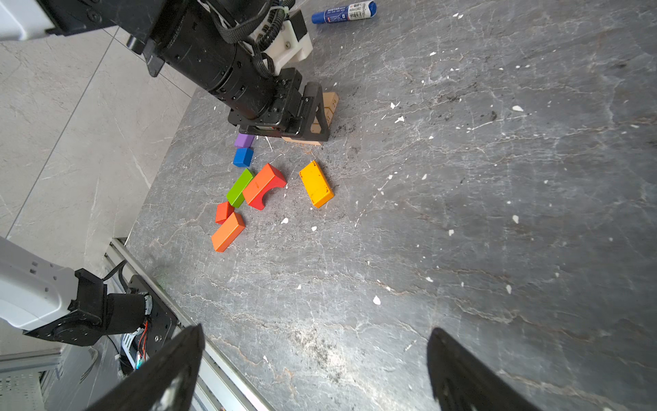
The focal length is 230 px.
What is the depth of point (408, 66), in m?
0.304
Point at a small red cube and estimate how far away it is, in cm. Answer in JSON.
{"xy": [224, 209], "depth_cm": 39.2}
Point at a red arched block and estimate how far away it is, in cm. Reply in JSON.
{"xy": [270, 178], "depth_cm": 33.6}
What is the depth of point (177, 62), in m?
0.192
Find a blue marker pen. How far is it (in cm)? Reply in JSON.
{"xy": [325, 16], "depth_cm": 40.6}
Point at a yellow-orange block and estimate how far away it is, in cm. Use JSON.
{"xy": [313, 178], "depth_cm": 31.2}
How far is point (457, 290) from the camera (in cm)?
20.6
